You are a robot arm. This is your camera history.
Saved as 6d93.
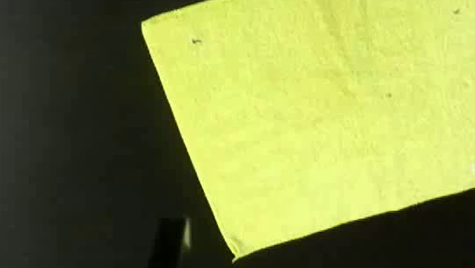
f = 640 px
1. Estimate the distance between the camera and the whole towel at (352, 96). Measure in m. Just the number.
0.638
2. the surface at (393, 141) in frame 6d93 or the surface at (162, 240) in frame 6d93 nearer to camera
surface at (162, 240) in frame 6d93
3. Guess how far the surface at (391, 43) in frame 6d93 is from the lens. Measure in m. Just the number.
0.614
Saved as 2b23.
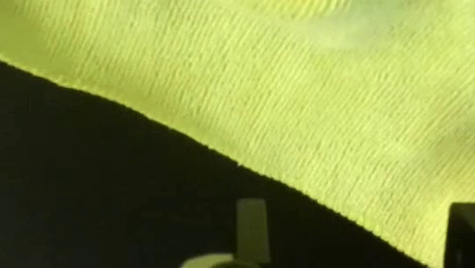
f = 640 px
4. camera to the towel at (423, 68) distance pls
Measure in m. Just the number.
0.178
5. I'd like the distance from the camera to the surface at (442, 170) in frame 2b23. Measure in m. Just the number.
0.187
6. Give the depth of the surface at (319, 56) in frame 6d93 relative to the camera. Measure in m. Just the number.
0.614
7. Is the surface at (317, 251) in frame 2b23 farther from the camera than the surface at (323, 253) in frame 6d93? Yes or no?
No.
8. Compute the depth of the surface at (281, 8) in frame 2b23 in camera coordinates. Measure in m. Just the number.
0.174
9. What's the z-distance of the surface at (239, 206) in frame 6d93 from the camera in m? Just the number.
0.694
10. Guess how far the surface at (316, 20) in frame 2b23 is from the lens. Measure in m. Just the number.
0.174
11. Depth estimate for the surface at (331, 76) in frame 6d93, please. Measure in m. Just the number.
0.625
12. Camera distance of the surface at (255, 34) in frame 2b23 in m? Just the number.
0.183
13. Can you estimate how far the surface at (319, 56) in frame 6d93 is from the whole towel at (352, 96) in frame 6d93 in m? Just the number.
0.057
